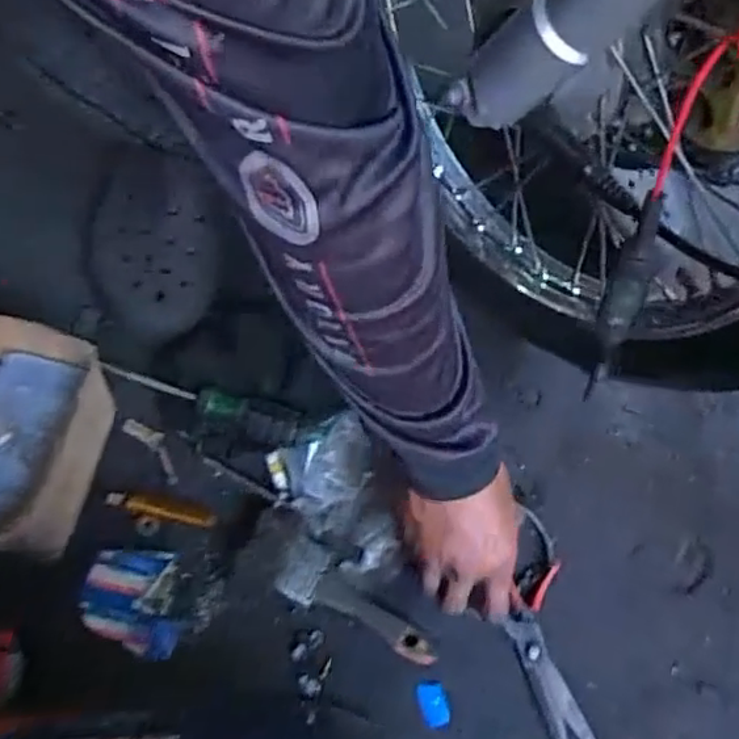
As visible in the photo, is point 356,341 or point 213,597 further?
point 213,597

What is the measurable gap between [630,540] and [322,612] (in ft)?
0.870

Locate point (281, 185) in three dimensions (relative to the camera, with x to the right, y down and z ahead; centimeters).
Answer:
(-3.3, -7.0, 28.4)

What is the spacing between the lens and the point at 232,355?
628 mm

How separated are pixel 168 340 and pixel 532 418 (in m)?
0.318

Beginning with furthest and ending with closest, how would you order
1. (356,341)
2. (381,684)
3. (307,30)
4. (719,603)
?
(719,603) → (381,684) → (356,341) → (307,30)

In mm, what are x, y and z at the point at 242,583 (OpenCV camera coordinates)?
(-97, 162, 575)

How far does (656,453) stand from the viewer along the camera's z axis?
2.161ft

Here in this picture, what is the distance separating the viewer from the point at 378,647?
0.568 m

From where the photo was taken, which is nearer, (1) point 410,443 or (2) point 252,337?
(1) point 410,443

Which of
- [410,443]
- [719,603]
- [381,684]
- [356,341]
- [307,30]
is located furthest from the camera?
[719,603]

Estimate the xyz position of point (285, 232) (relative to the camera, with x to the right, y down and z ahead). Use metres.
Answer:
(-0.034, -0.055, 0.301)

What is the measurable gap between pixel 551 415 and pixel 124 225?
40.4 cm

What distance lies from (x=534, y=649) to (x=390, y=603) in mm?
115

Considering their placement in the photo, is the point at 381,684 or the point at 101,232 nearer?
the point at 381,684

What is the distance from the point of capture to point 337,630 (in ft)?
1.876

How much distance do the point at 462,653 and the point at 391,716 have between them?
0.230 ft

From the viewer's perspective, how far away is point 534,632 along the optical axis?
585mm

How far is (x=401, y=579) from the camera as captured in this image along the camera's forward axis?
0.591 m

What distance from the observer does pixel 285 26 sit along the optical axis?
0.236 meters

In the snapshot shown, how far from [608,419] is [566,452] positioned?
50mm

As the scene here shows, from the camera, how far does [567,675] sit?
1.926 ft

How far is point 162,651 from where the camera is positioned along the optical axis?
558 mm
